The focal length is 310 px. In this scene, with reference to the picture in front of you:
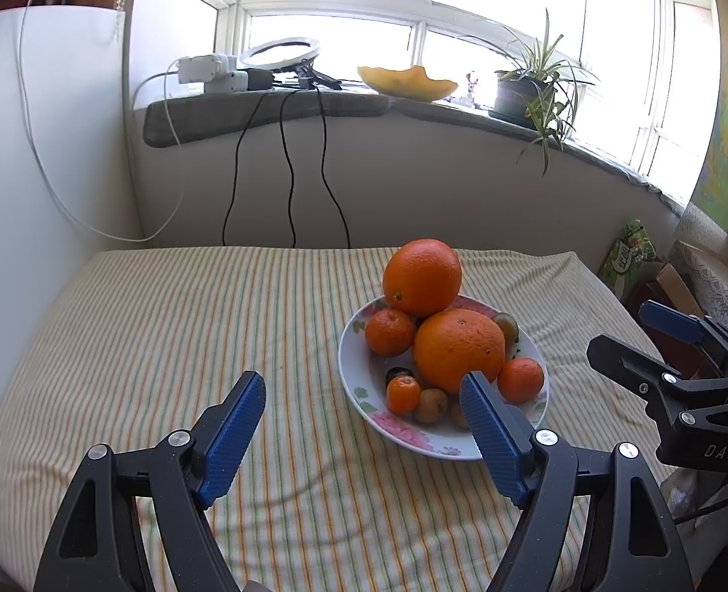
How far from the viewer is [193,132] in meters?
0.399

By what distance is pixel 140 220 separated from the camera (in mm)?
478

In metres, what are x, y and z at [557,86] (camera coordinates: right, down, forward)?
(0.428, -0.459, 0.470)

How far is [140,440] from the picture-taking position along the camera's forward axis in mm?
171

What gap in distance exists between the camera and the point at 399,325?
9.21 inches

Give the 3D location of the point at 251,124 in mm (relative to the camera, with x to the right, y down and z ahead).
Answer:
(-175, -265, 410)

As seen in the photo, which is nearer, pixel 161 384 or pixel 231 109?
pixel 161 384

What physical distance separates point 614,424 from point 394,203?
482 mm

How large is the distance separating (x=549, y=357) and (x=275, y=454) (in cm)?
27.9

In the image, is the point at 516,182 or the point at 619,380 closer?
the point at 619,380

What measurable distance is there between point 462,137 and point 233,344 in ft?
1.585

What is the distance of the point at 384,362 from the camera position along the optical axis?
0.247m

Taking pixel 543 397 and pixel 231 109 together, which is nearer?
pixel 543 397

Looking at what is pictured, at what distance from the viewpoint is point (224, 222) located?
494mm

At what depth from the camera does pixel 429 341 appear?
222 millimetres

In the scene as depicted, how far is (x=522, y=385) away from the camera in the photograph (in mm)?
202

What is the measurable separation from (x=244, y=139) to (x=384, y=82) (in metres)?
0.249

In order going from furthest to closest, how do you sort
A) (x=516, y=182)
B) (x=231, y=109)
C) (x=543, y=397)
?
(x=516, y=182) → (x=231, y=109) → (x=543, y=397)

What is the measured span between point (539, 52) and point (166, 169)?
778 millimetres

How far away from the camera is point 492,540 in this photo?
147 mm

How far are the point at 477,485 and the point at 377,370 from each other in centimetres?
11.9

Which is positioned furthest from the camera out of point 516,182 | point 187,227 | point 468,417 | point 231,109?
point 516,182

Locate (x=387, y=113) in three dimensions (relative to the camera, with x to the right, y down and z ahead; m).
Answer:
(0.038, -0.292, 0.438)
